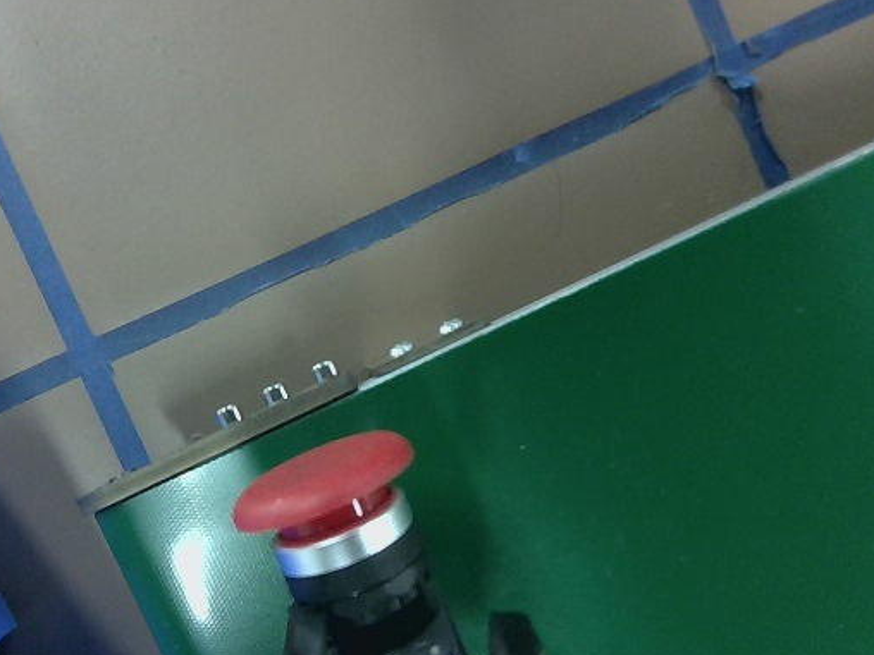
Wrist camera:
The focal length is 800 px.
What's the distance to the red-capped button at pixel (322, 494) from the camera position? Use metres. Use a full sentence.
The estimated depth of the red-capped button at pixel (322, 494) from the camera is 0.150 meters.
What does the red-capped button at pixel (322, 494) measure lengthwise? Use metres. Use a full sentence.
The length of the red-capped button at pixel (322, 494) is about 0.038 meters.
